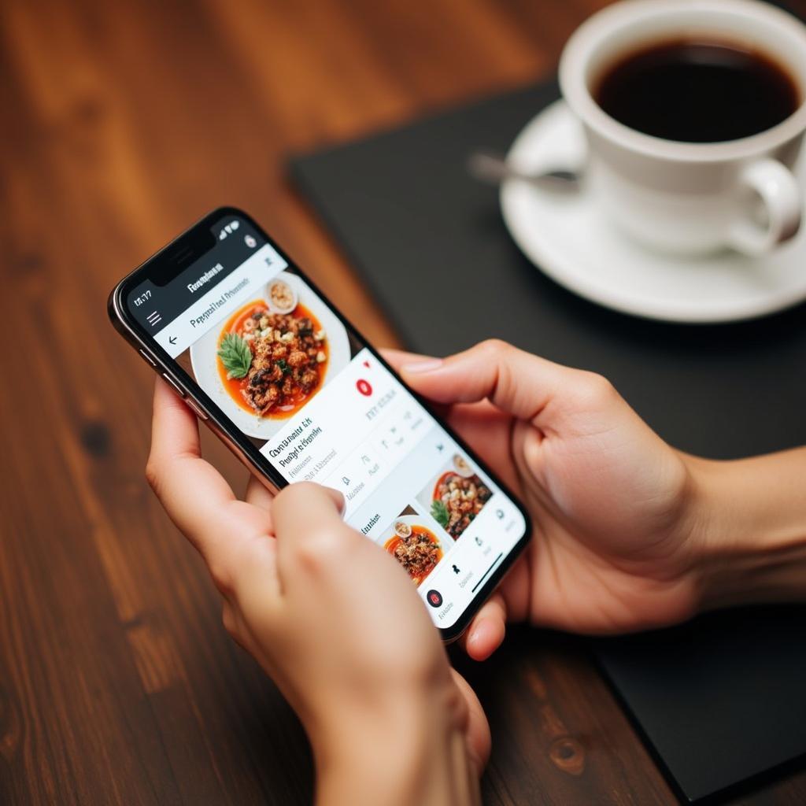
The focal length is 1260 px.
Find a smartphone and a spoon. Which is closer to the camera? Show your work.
Smartphone: at (318, 407), depth ≈ 39.6 cm
Spoon: at (507, 171), depth ≈ 47.6 cm
Depths: 39.6 < 47.6
Closer to the camera: smartphone
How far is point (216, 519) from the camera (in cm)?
36.4
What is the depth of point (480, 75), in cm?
56.9
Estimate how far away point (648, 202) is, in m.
0.435
